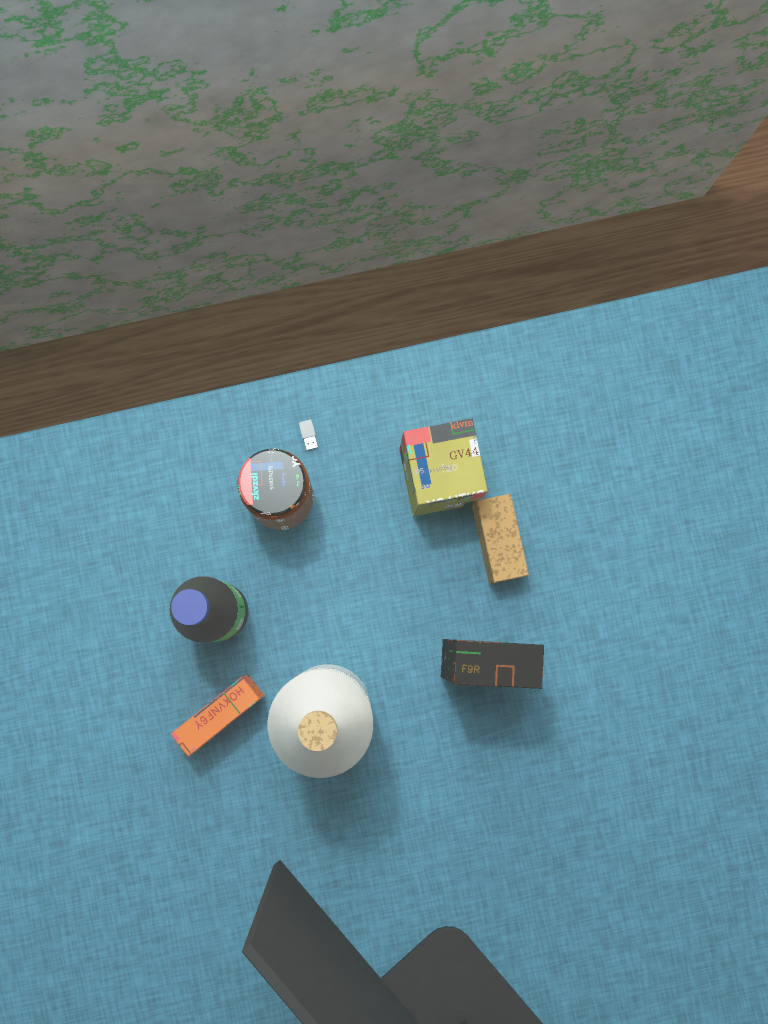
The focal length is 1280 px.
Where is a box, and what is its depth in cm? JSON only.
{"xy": [217, 714], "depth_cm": 122.1}
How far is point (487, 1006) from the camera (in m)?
1.262
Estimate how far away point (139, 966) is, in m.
1.269
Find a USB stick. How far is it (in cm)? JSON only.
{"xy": [308, 434], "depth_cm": 131.3}
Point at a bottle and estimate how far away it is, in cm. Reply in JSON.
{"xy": [321, 721], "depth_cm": 98.7}
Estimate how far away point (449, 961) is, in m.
1.265
